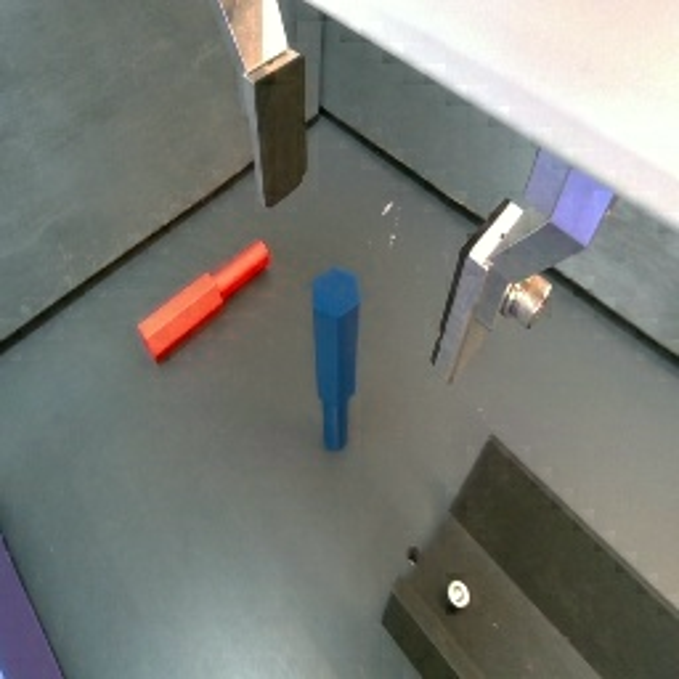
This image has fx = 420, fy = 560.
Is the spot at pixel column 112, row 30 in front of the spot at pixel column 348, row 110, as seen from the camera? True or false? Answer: true
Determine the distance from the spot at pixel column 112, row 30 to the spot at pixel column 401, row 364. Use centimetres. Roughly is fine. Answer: 29 centimeters
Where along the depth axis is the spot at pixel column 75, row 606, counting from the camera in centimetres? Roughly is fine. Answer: The depth is 21 centimeters.
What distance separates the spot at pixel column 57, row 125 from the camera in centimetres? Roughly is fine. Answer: About 30 centimeters from the camera.
